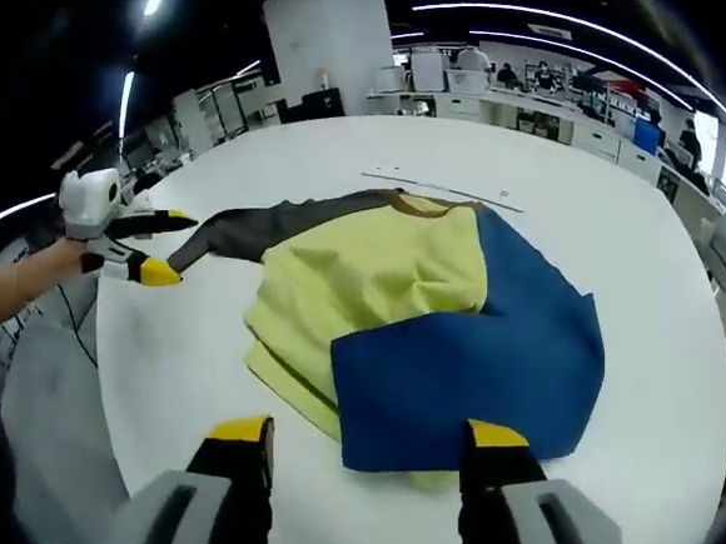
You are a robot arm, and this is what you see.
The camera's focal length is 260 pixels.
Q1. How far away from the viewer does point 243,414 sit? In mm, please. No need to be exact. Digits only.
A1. 168

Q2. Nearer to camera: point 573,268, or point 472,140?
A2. point 573,268

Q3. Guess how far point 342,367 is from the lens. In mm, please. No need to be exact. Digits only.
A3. 152

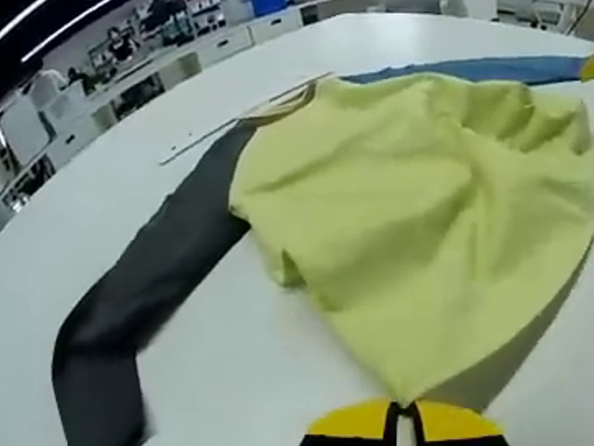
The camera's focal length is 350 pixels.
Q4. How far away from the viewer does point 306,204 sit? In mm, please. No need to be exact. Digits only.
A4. 246

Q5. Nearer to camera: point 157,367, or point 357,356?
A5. point 357,356

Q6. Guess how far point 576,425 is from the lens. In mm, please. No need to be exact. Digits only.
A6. 89

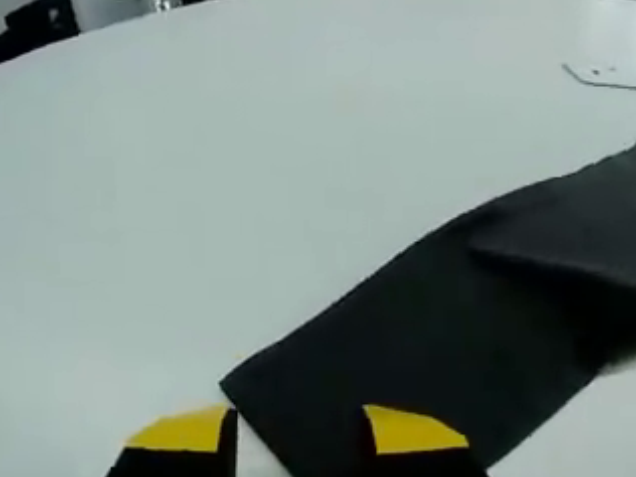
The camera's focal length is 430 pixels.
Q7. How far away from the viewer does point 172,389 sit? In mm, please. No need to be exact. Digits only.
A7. 155

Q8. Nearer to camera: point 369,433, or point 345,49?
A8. point 369,433

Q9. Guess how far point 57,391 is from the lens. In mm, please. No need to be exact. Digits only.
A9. 154

